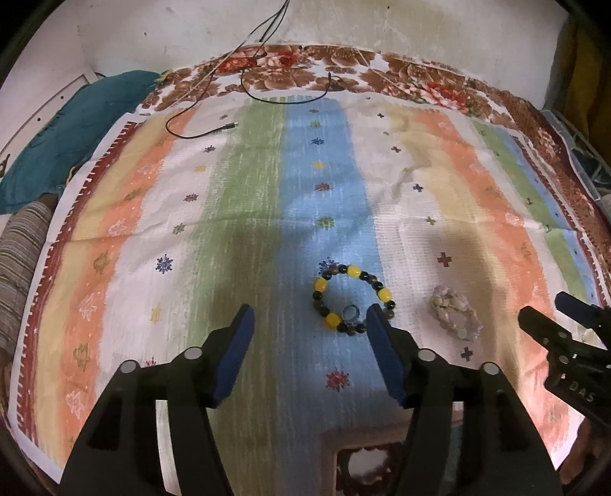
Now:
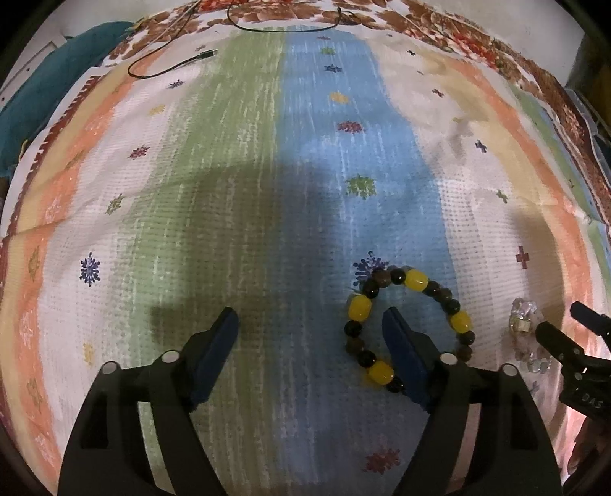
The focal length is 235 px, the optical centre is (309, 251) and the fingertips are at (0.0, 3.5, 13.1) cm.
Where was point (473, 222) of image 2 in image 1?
[399, 239]
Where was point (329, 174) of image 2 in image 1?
[308, 216]
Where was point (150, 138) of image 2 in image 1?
[198, 189]
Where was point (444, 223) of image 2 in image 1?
[376, 240]
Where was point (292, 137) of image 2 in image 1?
[288, 195]
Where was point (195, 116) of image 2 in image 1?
[228, 177]
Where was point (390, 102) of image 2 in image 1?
[355, 163]
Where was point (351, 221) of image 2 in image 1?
[319, 241]
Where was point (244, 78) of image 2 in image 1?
[258, 150]
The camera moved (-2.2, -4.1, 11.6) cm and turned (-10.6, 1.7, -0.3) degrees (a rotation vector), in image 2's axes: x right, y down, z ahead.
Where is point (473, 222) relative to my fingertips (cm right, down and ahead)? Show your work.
Match in image 1: (399, 239)
Lens distortion: too large to triangulate
Depth by eye ≈ 14.2 cm
Right of the camera ≈ 12.1 cm
Down from the camera ≈ -2.2 cm
From the fingertips = (right, down, depth) - fingertips = (12.1, -2.2, 14.2) - (0.0, 3.5, 13.1) = (12.1, -5.7, 1.1) cm
Between the fingers? no
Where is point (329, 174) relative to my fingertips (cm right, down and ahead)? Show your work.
Match in image 1: (308, 216)
Lens distortion: small
Corrected for the turn = (308, 216) rotated by (10.6, -1.7, 0.3) degrees = (301, 170)
Shift in x = 301 - 329 = -28 px
Pixels from centre = 301 - 309 = -8 px
Depth = (focal length · move right - pixels from centre · move ahead) / shift = (235 · (-2.2) - (-8) · 11.6) / (-28) = (-517 - (-92.8)) / (-28) = -424.2 / (-28) = 15.2 cm
Right of the camera ≈ 1.3 cm
Down from the camera ≈ -5.2 cm
From the fingertips = (right, down, depth) - fingertips = (1.3, -5.2, 15.2) - (0.0, 3.5, 13.1) = (1.3, -8.7, 2.1) cm
Between the fingers? no
